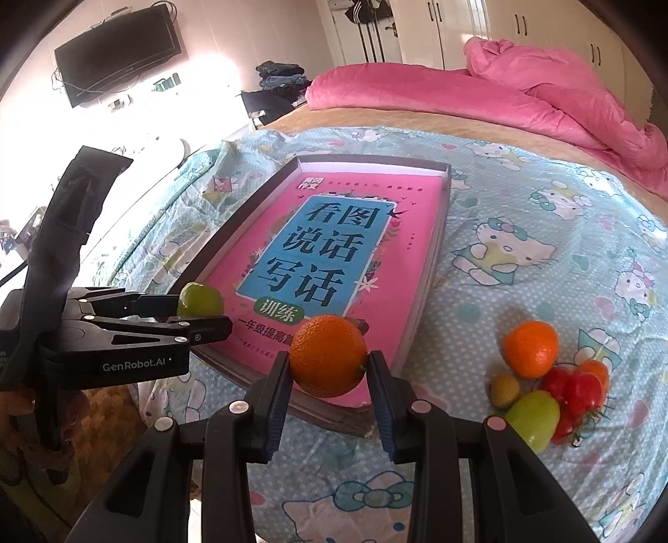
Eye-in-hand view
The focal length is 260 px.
Q: Name the wider object in real life: the small brownish fruit at pixel (x=504, y=389) or the orange at pixel (x=328, y=355). Answer in JSON.
A: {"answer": "orange"}
Q: Which lateral direction should the green fruit at pixel (x=534, y=417) be displaced in so that it is horizontally centred in the frame, the camera remaining stationary? Answer in JSON.
A: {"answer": "left"}
Q: To get to the orange at pixel (x=328, y=355), must the green fruit at pixel (x=534, y=417) move right or left in the picture? Answer in JSON.
A: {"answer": "left"}
Q: Is the orange at pixel (x=328, y=355) to the left or right of the small brownish fruit at pixel (x=504, y=389) in the image? Answer in JSON.
A: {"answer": "left"}
